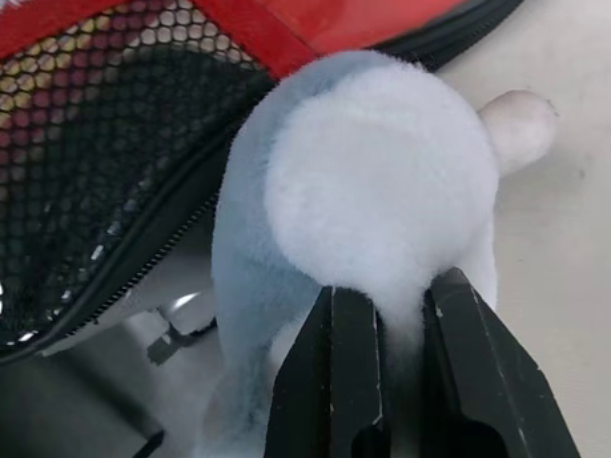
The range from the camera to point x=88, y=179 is 14cm.
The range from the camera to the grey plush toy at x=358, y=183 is 8cm.
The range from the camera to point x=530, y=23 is 16cm.
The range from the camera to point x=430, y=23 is 15cm.
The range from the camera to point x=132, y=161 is 14cm.
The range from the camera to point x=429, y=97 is 9cm.
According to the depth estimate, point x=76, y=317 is 14cm from the camera.
